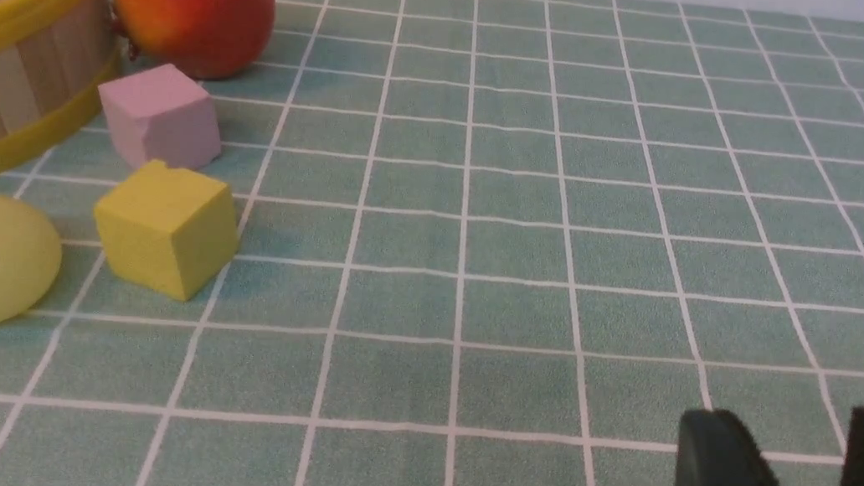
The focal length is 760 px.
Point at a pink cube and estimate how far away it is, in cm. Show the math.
Location: (156, 104)
Opposite edges: (111, 135), (213, 107)
Span in pixels = √((213 - 111)² + (135 - 107)²) = 106 px
True span ≈ 4.8 cm
Distance from the camera = focal length · true span / span in pixels = 760 · 4.8 / 106 = 34.4 cm
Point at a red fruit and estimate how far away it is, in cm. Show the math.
Location: (193, 12)
Opposite edges: (115, 23), (273, 23)
Span in pixels = 273 - 115 = 158 px
True span ≈ 7.6 cm
Distance from the camera = focal length · true span / span in pixels = 760 · 7.6 / 158 = 36.6 cm
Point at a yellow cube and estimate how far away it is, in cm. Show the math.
Location: (167, 213)
Opposite edges: (143, 285), (188, 170)
Span in pixels = √((188 - 143)² + (285 - 170)²) = 123 px
True span ≈ 4.8 cm
Distance from the camera = focal length · true span / span in pixels = 760 · 4.8 / 123 = 29.7 cm
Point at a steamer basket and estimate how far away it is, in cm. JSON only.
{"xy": [29, 54], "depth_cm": 32.9}
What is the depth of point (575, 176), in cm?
38.4
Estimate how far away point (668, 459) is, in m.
0.265
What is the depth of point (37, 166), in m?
0.346
